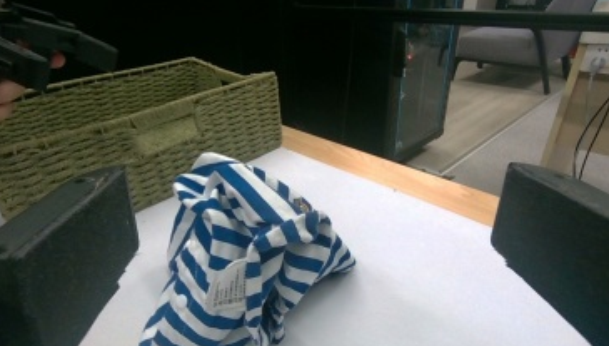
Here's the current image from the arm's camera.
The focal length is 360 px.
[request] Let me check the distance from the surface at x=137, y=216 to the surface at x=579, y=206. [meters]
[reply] 0.458 m
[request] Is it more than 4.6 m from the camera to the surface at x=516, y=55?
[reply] no
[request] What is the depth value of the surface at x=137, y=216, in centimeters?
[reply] 44.4 cm
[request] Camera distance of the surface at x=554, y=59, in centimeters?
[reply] 297.9 cm
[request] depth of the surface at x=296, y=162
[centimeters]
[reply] 55.9 cm
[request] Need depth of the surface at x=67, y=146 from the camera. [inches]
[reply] 14.8 in
